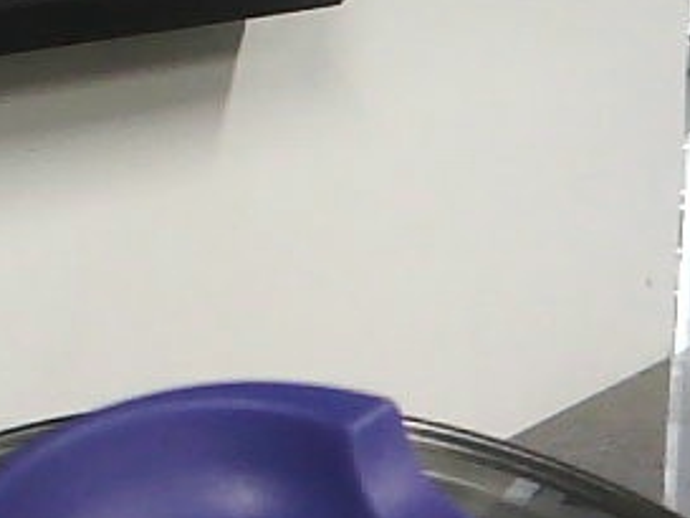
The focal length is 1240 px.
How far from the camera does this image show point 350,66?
0.64m

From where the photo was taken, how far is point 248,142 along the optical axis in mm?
607

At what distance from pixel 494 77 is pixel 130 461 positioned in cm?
62.1

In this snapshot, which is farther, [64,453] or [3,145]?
[3,145]

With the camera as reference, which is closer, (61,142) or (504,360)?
(61,142)

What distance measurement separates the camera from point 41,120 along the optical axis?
0.53 metres

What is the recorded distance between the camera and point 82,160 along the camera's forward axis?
54.4 centimetres

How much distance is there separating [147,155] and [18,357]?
0.11 meters

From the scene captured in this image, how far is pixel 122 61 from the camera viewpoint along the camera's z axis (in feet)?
1.80

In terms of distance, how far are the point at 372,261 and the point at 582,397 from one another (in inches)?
9.48

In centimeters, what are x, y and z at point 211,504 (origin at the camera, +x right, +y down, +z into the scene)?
(-1.3, 2.3, 11.8)

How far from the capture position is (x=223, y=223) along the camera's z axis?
60.7 centimetres

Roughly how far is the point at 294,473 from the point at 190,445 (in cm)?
1.1

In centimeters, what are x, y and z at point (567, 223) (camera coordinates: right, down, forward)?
(14.0, -2.2, 79.7)

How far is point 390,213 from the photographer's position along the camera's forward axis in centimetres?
68.5

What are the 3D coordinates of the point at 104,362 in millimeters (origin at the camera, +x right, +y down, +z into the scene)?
(-112, 48, 574)

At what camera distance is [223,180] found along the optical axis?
601mm

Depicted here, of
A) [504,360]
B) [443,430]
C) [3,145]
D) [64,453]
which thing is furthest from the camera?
[504,360]

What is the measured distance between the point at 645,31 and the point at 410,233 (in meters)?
0.23

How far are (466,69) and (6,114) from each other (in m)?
0.28

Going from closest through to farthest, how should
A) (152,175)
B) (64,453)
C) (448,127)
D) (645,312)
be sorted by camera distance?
(64,453), (152,175), (448,127), (645,312)

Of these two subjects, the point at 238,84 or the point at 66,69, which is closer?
the point at 66,69

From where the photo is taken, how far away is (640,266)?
2.832 ft
